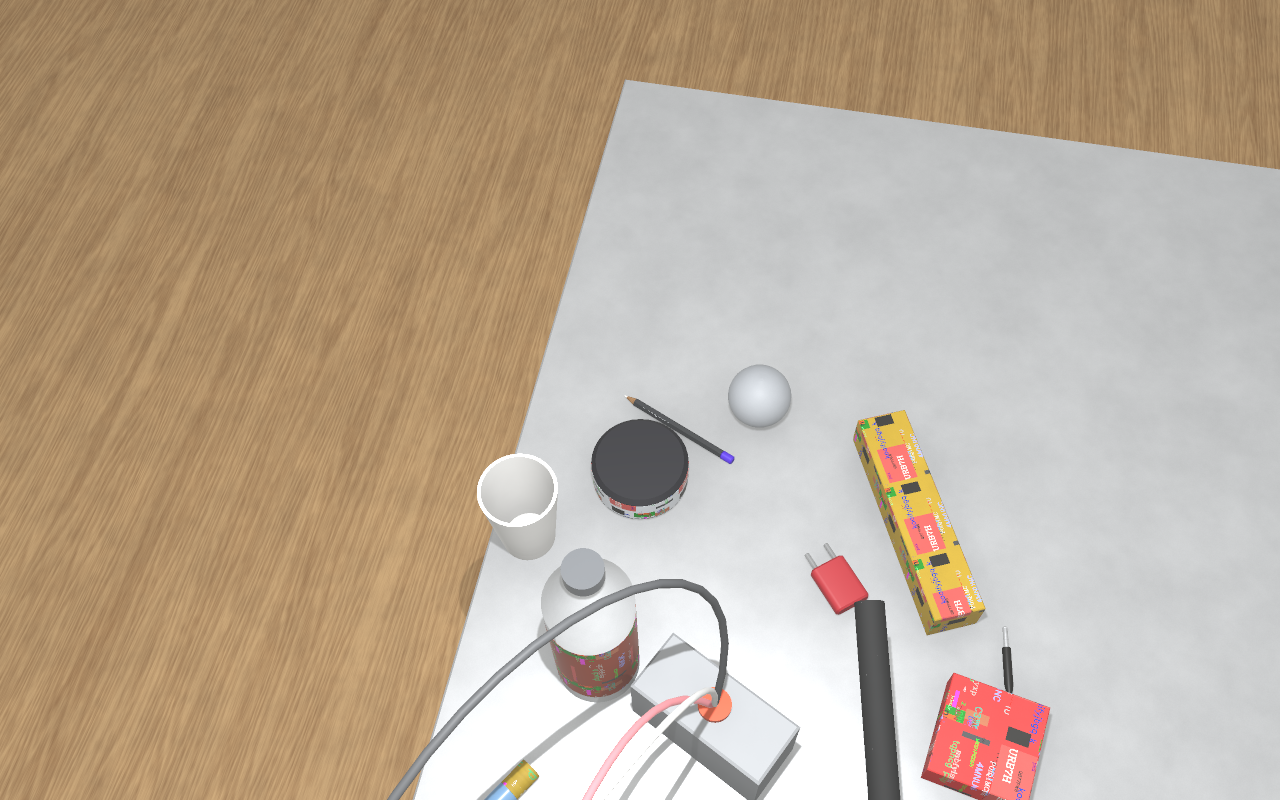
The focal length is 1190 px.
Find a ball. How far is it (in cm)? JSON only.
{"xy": [759, 396], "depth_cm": 103.9}
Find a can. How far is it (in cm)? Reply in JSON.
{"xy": [640, 468], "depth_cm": 102.7}
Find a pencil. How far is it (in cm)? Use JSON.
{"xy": [682, 430], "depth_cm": 107.6}
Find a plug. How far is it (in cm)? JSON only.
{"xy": [1007, 662], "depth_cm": 96.2}
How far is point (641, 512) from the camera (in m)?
1.024
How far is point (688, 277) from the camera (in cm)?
117.0
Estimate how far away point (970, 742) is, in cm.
91.0
